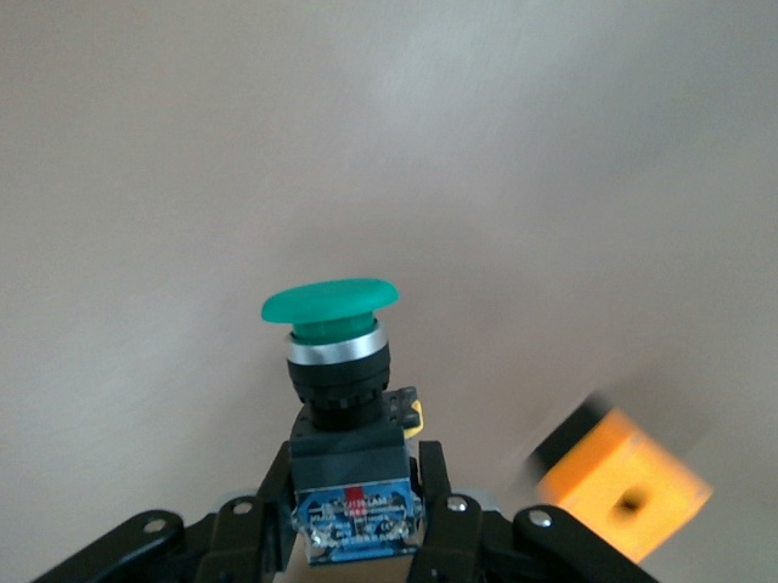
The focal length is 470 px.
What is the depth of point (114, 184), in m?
0.327
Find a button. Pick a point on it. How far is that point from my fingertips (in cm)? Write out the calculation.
Where the fingertips would meet: at (360, 464), depth: about 16.4 cm
Button: at (331, 320), depth: about 12.4 cm
Forward = object depth - fingertip depth = 12.4 - 16.4 = -4.0 cm
Right of the fingertips: about -0.5 cm
Down from the fingertips: about -5.3 cm
Straight-line distance = sqrt(forward^2 + right^2 + down^2) = sqrt((-4.0)^2 + (-0.5)^2 + (-5.3)^2) = 6.7 cm
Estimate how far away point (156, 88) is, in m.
0.311
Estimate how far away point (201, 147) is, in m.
0.321
